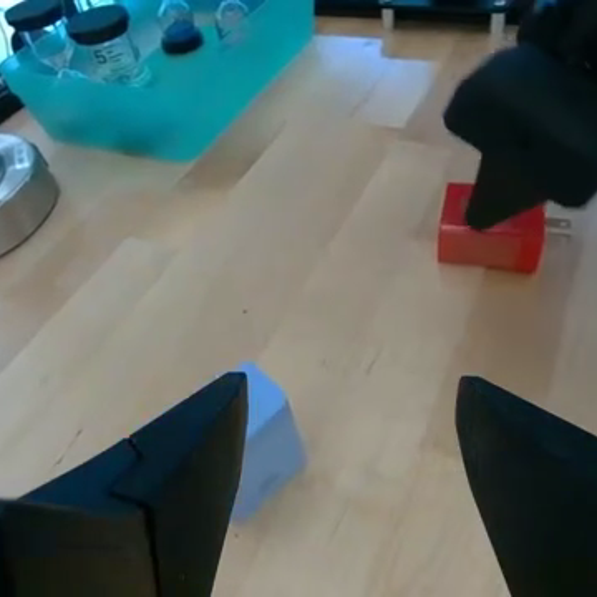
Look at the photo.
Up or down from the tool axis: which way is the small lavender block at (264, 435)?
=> down
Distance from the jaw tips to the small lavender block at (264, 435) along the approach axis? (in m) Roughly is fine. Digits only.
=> 0.08
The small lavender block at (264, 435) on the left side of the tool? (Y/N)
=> Y.
